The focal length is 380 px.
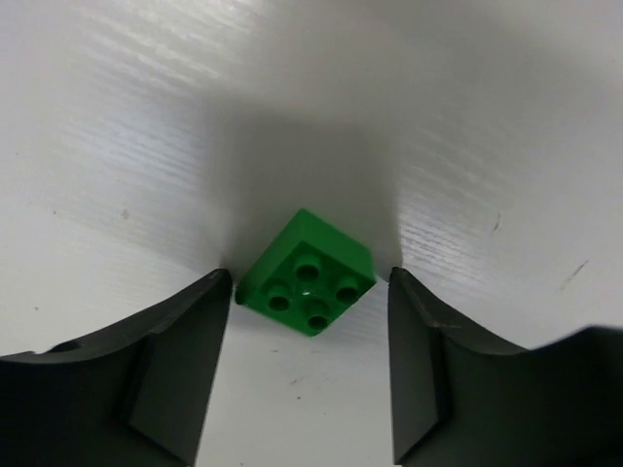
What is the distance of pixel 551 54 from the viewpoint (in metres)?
0.104

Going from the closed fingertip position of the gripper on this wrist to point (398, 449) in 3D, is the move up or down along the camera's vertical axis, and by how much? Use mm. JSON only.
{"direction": "down", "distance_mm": 48}

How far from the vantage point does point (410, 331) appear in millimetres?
97

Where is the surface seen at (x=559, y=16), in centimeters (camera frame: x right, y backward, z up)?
(6.5, -9.9, 5.8)

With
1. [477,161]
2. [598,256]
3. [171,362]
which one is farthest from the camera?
[598,256]

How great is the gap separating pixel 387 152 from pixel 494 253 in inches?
2.42

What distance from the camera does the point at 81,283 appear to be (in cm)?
15.1

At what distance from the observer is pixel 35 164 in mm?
121

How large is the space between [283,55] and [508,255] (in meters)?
0.109

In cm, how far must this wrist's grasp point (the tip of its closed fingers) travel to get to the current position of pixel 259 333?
3.7

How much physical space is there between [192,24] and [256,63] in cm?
1.9

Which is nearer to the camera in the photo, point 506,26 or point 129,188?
point 506,26

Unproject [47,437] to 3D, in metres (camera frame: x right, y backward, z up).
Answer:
(-0.042, -0.061, -0.032)

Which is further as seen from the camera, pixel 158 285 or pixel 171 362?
pixel 158 285

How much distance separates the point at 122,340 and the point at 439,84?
4.15 inches

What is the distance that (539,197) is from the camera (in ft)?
0.431

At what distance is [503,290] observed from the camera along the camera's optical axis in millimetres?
157

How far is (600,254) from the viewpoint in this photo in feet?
0.481

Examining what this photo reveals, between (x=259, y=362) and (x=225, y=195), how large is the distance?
9.1 cm

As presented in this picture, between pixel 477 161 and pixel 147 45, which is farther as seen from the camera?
pixel 477 161

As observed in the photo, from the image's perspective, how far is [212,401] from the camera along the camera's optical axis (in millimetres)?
202

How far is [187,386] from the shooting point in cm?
10.7

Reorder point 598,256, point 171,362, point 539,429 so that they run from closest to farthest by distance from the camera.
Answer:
point 539,429 → point 171,362 → point 598,256

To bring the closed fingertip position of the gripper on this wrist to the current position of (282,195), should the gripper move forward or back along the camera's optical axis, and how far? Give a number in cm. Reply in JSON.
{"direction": "back", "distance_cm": 2.0}

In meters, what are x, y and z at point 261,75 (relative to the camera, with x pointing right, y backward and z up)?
(-0.014, -0.107, 0.045)

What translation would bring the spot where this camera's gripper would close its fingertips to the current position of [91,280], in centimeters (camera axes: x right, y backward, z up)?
(-8.1, -0.1, -0.1)

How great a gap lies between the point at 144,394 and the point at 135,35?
0.090 meters
